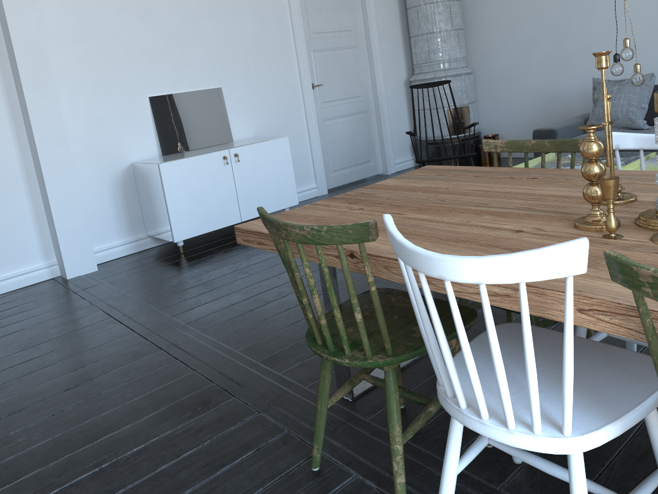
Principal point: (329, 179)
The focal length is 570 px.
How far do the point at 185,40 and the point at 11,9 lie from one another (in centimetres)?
139

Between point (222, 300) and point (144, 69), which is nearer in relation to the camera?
point (222, 300)

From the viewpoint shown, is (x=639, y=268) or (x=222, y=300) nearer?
(x=639, y=268)

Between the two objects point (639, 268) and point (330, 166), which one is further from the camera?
point (330, 166)

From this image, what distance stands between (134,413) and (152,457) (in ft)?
1.10

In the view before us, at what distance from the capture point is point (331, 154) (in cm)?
607

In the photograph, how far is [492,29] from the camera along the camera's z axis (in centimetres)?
631

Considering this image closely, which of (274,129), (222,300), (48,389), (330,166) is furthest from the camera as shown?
(330,166)

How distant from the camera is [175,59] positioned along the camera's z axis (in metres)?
4.85

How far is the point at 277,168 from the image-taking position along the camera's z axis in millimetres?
4889

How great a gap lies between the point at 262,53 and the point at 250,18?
34cm

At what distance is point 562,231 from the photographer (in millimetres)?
1370

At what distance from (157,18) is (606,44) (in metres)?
4.15

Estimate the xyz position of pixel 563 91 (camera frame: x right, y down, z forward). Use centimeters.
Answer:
(242, -91, 585)

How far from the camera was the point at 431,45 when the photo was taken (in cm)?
625

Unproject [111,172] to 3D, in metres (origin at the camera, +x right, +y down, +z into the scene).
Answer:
(-1.74, -0.05, 4.54)

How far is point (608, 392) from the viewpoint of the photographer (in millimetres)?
1165

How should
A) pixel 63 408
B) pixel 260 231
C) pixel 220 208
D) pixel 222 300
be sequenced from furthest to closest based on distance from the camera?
pixel 220 208
pixel 222 300
pixel 63 408
pixel 260 231

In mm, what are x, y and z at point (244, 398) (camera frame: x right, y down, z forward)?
(-326, 845, 2185)

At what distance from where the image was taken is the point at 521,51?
6.11 metres

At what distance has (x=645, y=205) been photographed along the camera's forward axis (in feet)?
4.86

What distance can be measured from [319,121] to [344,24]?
1118mm

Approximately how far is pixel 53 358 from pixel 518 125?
517 centimetres
